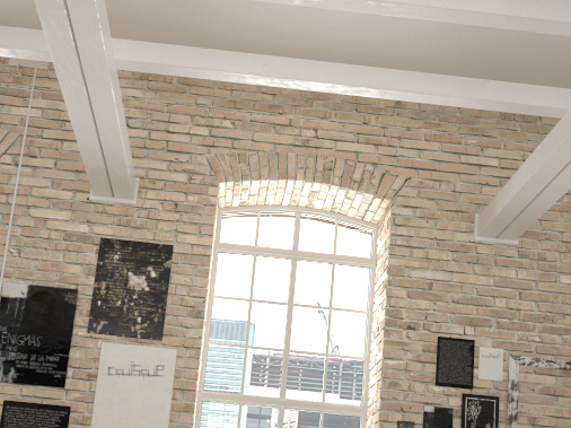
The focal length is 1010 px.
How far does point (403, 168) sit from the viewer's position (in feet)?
27.6

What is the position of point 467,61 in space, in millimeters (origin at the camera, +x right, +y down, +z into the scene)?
(1457, -1215, 8189)

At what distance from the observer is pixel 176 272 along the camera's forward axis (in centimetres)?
799

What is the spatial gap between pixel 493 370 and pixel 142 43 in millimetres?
3686

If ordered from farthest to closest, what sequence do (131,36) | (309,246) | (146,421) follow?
1. (309,246)
2. (131,36)
3. (146,421)

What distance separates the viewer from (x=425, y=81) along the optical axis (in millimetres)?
7290

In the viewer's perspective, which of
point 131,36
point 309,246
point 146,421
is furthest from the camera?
point 309,246

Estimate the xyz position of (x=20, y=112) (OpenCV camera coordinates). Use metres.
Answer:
(-2.18, -0.83, 8.30)

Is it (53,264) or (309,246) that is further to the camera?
(309,246)

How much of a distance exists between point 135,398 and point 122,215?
4.88ft

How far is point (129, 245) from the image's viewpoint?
26.3ft

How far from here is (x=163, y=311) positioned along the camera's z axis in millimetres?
7865

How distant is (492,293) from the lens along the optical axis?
26.7 ft

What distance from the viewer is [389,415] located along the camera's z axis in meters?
7.76

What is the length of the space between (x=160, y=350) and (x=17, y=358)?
1.10 meters

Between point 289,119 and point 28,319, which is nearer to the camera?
point 28,319

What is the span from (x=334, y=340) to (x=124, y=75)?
2.87 metres

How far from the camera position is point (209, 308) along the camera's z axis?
858 cm

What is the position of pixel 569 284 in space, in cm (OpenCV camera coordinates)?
(231, 57, 823)

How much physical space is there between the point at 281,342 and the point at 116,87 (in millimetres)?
3082

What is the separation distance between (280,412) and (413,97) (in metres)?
2.87

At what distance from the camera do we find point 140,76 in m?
8.49

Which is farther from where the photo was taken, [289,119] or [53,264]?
[289,119]
